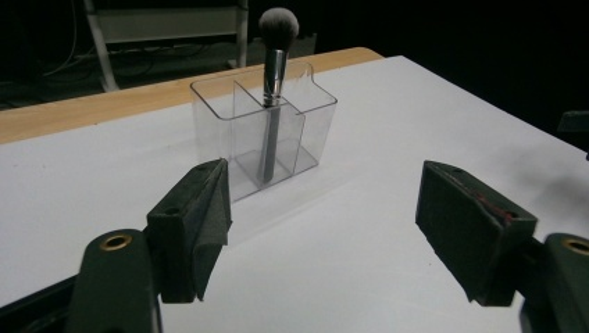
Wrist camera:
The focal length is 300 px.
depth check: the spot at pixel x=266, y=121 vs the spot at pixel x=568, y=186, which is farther spot at pixel x=568, y=186
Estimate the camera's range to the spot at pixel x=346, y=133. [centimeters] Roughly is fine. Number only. 41
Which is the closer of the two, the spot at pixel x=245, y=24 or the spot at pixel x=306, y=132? spot at pixel x=306, y=132
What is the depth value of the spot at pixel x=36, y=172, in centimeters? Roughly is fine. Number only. 28
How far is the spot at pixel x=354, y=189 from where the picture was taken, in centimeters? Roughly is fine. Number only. 33
